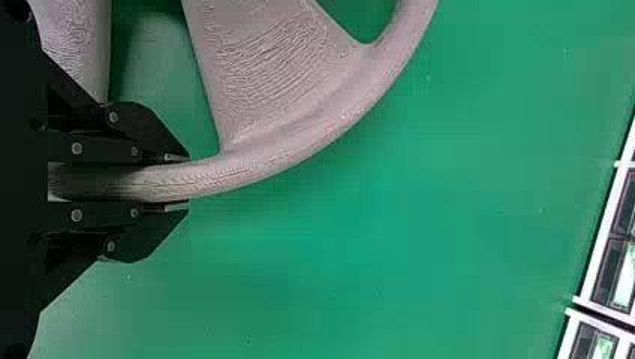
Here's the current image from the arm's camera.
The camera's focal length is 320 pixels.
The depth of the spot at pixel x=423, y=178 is 10.0 inches.
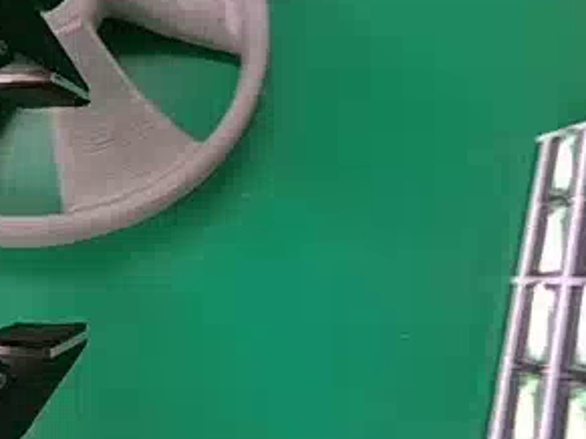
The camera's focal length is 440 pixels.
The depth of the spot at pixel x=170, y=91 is 12.0 inches.
